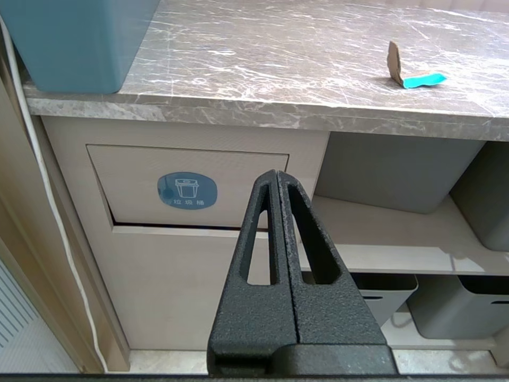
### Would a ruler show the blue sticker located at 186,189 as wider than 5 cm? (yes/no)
yes

